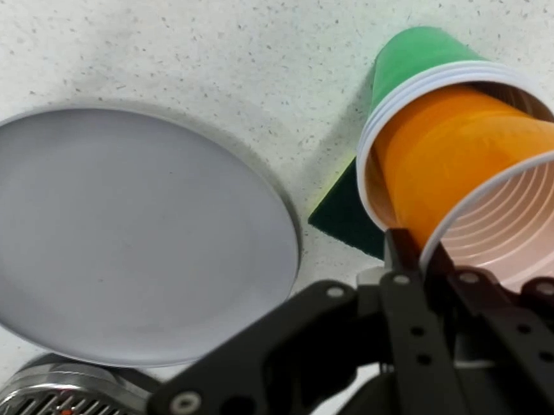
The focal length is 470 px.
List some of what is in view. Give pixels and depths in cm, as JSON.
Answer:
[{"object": "gray plate", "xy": [110, 233], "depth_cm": 38.6}, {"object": "orange plastic cup", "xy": [456, 157], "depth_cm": 14.8}]

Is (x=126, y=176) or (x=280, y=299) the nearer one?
(x=126, y=176)

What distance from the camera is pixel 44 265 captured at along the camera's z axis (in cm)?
39.9

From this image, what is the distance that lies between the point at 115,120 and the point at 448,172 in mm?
248

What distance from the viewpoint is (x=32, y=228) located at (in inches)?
14.91

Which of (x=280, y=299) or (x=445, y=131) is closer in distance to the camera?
(x=445, y=131)

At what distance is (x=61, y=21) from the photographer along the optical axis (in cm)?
29.7

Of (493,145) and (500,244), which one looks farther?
(500,244)

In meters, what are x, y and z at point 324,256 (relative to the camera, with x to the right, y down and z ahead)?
(0.042, 0.043, 0.408)

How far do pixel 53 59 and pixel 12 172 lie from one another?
0.295 ft

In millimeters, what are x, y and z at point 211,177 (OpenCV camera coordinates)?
(-48, -22, 356)

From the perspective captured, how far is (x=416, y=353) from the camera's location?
0.290 ft

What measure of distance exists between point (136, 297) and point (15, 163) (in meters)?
0.15

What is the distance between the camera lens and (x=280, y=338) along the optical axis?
10.3 centimetres

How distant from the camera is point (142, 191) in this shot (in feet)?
1.19

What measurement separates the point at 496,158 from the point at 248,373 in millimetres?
96

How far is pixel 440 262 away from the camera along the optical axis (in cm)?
13.7

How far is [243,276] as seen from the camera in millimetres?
415
